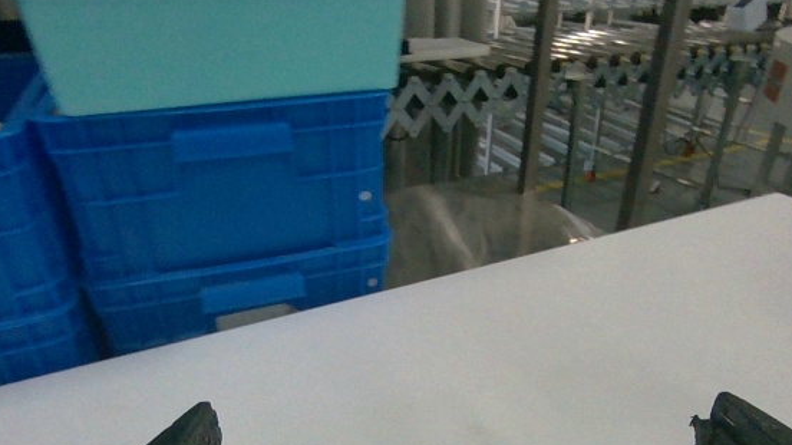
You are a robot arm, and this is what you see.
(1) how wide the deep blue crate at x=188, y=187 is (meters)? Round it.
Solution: 0.15
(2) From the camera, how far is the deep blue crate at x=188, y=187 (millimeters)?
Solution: 537
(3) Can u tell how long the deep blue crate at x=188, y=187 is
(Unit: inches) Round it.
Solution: 12
